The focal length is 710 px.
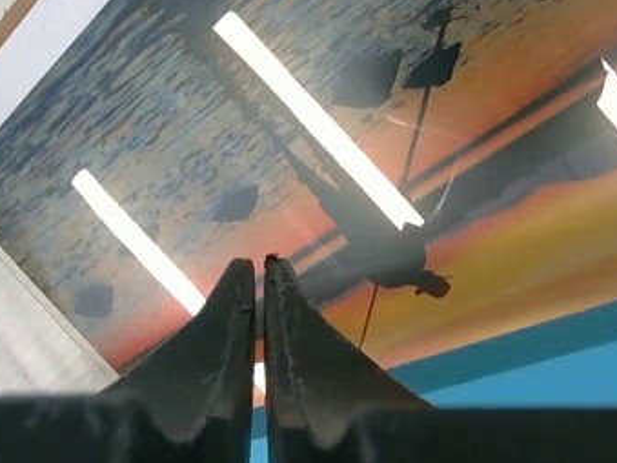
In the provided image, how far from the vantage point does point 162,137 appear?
0.705ft

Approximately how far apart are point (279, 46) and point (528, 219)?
0.082m

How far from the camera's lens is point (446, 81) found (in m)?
0.183

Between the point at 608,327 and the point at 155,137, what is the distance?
14.0cm

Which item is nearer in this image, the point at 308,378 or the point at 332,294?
the point at 308,378

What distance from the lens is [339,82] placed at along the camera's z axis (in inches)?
7.53

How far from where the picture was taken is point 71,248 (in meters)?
0.247

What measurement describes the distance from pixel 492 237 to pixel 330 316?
5.8 centimetres

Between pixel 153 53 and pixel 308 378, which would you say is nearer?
pixel 308 378

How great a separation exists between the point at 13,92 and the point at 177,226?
0.069m

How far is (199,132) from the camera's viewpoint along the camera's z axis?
0.210 m

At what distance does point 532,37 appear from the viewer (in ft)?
0.564

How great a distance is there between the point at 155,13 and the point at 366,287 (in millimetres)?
102

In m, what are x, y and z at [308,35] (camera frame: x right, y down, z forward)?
(0.000, -0.052, 0.187)

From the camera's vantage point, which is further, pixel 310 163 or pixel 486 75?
pixel 310 163

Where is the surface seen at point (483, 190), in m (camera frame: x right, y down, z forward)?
(0.047, -0.011, 0.194)

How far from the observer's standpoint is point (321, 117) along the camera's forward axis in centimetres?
19.7

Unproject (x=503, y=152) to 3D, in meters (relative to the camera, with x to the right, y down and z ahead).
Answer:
(0.050, -0.021, 0.187)

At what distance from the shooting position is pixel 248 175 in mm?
213

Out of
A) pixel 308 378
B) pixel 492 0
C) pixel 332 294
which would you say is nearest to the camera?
pixel 308 378

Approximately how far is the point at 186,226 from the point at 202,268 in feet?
0.051

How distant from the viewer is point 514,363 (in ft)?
0.680

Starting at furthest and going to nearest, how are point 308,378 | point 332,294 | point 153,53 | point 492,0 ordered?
point 332,294, point 153,53, point 492,0, point 308,378
